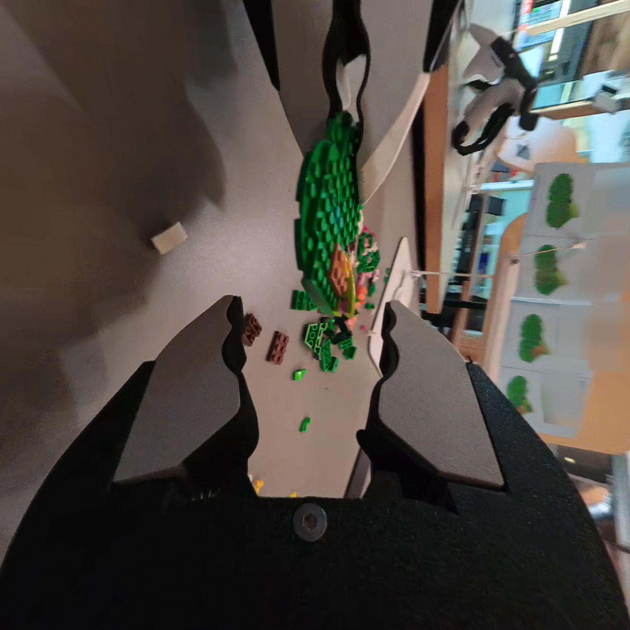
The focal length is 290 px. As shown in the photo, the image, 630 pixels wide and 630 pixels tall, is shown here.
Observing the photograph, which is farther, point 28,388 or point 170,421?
point 28,388

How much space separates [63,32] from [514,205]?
248.99 inches

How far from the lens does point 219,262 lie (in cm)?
16.7

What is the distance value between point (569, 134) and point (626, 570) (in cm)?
383.7

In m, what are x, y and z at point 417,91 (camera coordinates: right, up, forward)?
(0.041, 0.089, 0.118)

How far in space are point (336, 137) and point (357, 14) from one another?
41mm

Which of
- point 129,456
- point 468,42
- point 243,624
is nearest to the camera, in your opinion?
point 243,624

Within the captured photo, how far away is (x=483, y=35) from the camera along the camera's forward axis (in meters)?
0.454

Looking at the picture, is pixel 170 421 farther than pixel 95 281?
No

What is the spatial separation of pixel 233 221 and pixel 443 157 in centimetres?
44.3

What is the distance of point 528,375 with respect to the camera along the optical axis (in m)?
0.433

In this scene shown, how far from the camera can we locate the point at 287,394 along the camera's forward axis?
0.252m

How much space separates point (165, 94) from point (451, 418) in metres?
0.168

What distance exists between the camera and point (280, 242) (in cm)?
21.4

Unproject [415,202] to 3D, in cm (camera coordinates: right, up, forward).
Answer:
(18.7, 20.9, 54.5)

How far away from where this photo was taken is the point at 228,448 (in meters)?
0.066

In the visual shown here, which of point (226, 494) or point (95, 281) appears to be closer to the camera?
point (226, 494)

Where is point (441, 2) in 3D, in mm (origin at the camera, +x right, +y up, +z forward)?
(44, 108, 104)

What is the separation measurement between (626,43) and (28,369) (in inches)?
306.99

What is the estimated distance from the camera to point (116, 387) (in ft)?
0.413

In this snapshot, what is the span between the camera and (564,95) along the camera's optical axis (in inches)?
185.97

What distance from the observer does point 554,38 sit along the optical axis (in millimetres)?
4664

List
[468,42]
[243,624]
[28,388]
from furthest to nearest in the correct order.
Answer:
[468,42] > [28,388] > [243,624]
